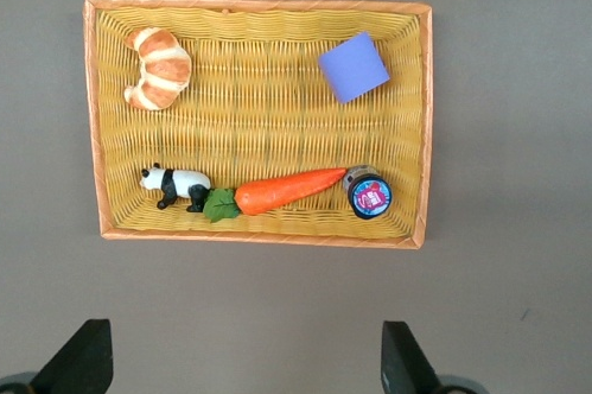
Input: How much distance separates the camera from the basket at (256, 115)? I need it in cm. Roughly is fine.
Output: 59
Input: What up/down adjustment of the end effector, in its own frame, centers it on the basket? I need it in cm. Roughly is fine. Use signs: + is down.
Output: -10
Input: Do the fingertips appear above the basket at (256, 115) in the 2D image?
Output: no
